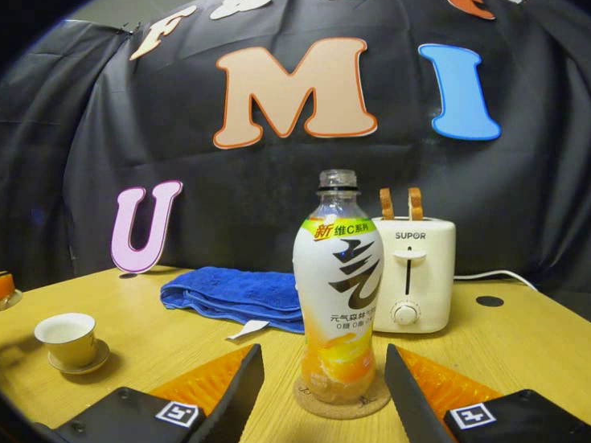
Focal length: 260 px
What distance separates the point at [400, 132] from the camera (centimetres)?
57.3 centimetres or so.
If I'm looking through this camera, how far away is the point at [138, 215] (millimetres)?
The point at [138, 215] sits about 818 millimetres away.
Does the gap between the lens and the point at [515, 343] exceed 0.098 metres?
Yes
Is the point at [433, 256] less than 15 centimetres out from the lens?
No
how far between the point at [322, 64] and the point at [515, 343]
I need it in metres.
~0.782 metres
